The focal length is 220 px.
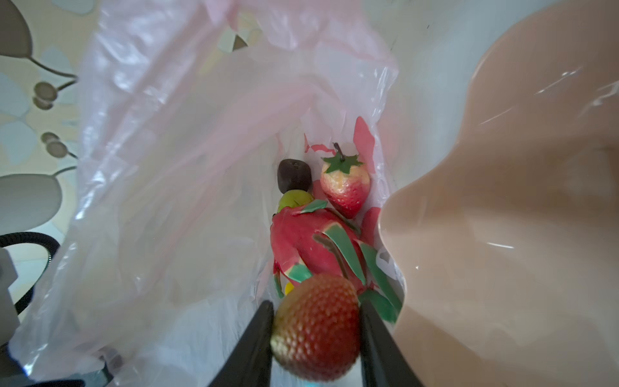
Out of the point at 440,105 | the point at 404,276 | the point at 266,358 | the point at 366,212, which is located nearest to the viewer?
the point at 266,358

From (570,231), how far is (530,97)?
6.6 centimetres

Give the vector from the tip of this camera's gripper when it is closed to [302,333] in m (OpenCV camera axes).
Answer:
(-0.004, -0.004, -0.020)

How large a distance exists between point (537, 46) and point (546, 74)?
0.038ft

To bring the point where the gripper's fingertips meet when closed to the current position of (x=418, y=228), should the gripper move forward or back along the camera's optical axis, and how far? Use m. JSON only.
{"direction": "forward", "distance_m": 0.043}

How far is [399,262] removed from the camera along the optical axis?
14.5cm

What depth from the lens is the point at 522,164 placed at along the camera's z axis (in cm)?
10.6

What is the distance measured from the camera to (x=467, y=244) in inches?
5.21

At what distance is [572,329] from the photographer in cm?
10.8

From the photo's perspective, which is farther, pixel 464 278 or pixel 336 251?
pixel 336 251

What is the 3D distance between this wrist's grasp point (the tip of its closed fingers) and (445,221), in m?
0.09

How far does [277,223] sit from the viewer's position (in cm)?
25.6

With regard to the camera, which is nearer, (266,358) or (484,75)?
(266,358)

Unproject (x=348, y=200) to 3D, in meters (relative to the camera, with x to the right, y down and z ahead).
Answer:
(0.034, 0.012, 0.231)

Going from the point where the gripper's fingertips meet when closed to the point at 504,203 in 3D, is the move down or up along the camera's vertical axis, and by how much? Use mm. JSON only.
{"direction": "up", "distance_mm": 43}

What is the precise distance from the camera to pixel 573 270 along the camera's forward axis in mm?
106

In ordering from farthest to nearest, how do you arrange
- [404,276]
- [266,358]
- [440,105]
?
[440,105] → [404,276] → [266,358]

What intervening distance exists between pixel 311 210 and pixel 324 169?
0.04 meters

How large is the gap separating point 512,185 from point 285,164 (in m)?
0.30

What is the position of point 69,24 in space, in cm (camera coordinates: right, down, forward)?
(-40.9, -25.2, 35.9)

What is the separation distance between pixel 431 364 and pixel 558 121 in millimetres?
140

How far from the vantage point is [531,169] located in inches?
4.12

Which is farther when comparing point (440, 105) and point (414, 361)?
point (440, 105)

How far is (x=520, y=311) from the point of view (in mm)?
121

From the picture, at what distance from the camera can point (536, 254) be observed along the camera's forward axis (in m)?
0.12

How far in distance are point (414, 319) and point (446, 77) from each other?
0.17 meters

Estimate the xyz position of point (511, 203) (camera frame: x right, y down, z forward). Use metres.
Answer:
(0.103, 0.008, 0.115)
